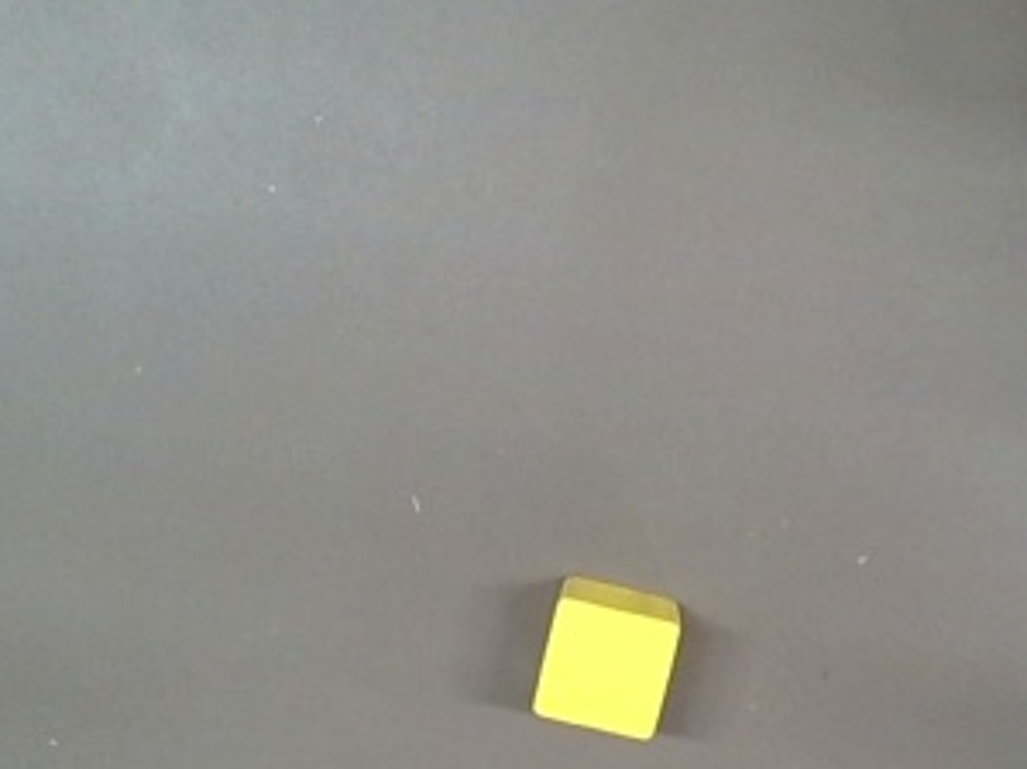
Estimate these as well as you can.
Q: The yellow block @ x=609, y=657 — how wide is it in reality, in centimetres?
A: 4.9 cm
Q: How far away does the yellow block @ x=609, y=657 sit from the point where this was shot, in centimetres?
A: 53.3 cm
